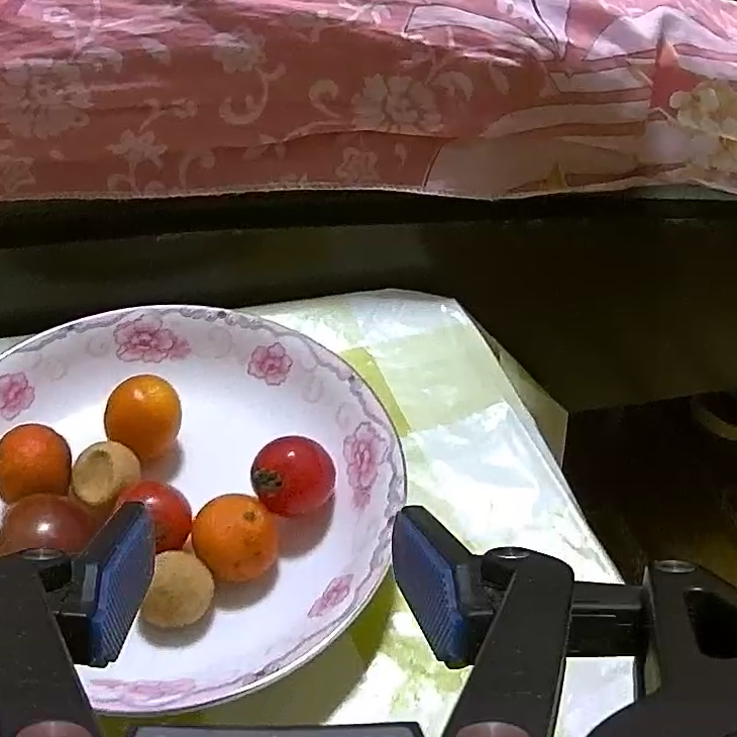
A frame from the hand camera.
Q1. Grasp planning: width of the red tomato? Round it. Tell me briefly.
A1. The width of the red tomato is 3 centimeters.

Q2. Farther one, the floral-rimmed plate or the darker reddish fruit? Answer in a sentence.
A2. Of the floral-rimmed plate and the darker reddish fruit, the one farther from the camera is the floral-rimmed plate.

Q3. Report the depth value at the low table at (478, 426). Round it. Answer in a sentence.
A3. From the viewpoint of this photo, the low table is 31 centimeters away.

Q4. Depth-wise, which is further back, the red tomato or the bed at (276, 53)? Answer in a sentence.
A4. Checking the red tomato against the bed, the farther from the camera turns out to be the bed.

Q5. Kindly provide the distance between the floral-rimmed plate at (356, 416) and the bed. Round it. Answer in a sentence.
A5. In the real scene, the floral-rimmed plate and the bed are separated by 16 centimeters, point to point.

